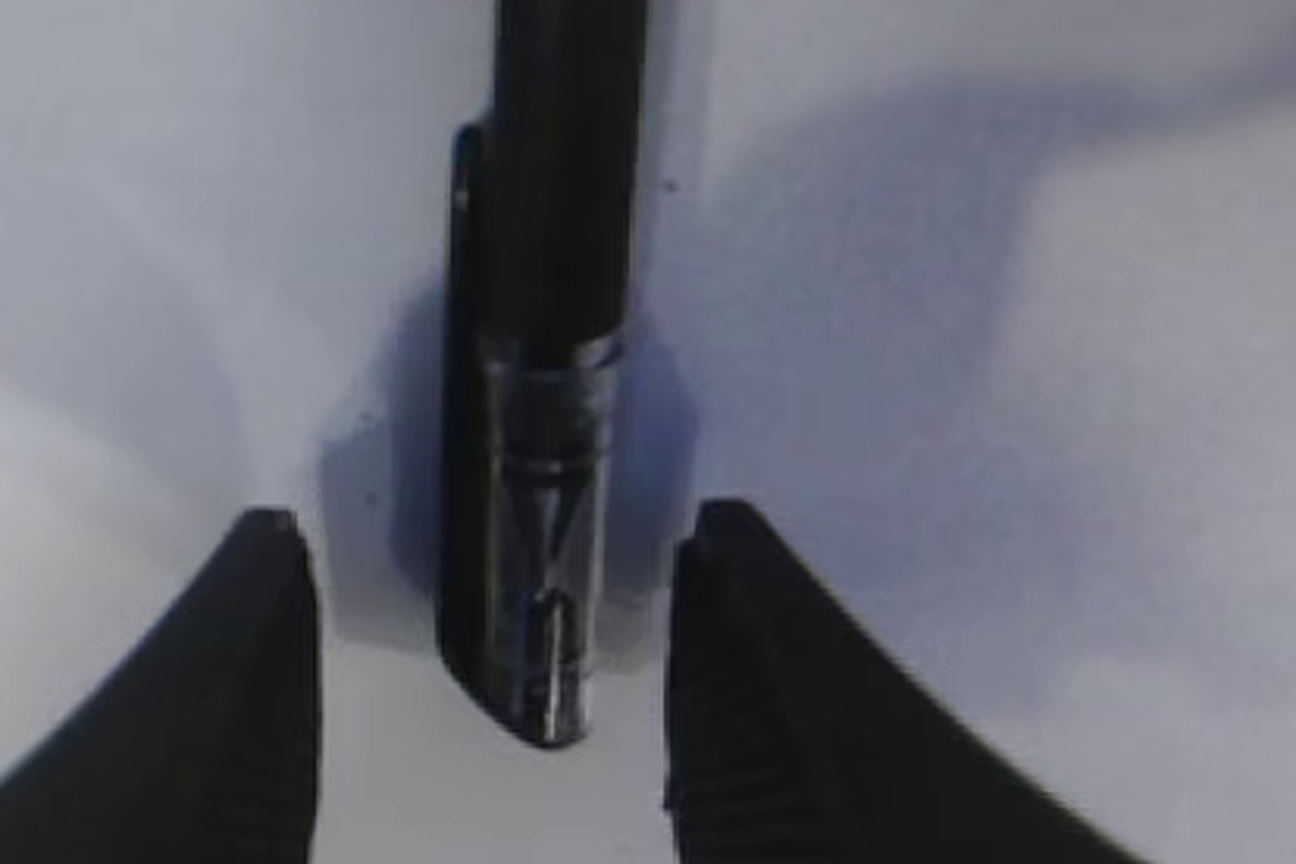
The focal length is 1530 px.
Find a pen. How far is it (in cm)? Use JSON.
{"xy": [540, 248], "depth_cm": 10.6}
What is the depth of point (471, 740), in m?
0.14
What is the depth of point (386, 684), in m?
0.14
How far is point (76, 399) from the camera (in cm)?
12.3
